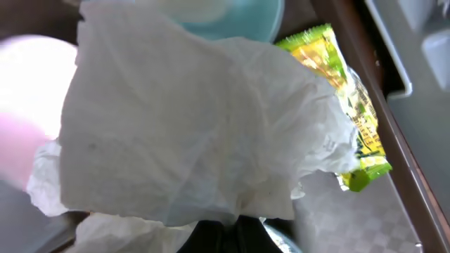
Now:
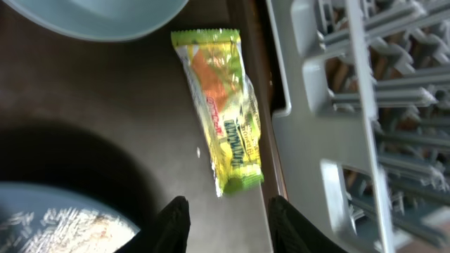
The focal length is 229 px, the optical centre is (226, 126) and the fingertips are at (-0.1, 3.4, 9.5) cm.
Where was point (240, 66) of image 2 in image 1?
[338, 58]
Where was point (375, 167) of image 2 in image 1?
out of view
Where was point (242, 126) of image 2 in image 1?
[354, 119]
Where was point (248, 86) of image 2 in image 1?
[352, 76]
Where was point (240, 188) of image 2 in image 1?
[367, 183]
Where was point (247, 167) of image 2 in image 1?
[370, 160]
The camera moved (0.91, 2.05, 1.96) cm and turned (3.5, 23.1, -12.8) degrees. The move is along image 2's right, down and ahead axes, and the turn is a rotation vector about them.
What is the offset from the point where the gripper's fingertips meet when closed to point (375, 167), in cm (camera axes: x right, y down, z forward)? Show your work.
In image 1: out of view, so can't triangulate
Depth: about 12.4 cm
Right of the camera = (x - centre x) * depth / focal length = (375 - 226) * 12.4 / 229 = 8.1 cm
Down from the camera = (y - centre y) * depth / focal length = (167 - 126) * 12.4 / 229 = 2.2 cm
From the fingertips = (right, down, depth) - fingertips = (8.1, 2.2, 12.4) - (-0.1, 3.4, 9.5) = (8.2, -1.2, 2.9) cm
Would the fingertips close on that exact spot? no
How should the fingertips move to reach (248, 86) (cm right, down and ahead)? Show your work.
In image 1: (352, 76)
Lens distortion: small
Corrected for the turn = (352, 76) rotated by (-3.5, -23.1, 12.8) degrees = (254, 112)
Shift in y = 112 - 86 = 26 px
Pixels from centre = 112 - 126 = -14 px
Depth = (focal length * move down - pixels from centre * move ahead) / shift = (229 * 2.05 - (-14) * 1.96) / 26 = (469.45 - (-27.44)) / 26 = 496.89 / 26 = 19.1 cm
Right of the camera = (x - centre x) * depth / focal length = (248 - 226) * 19.1 / 229 = 1.8 cm
Down from the camera = (y - centre y) * depth / focal length = (86 - 126) * 19.1 / 229 = -3.3 cm
From the fingertips = (right, down, depth) - fingertips = (1.8, -3.3, 19.1) - (-0.1, 3.4, 9.5) = (1.9, -6.7, 9.6) cm
Would the fingertips close on that exact spot? no
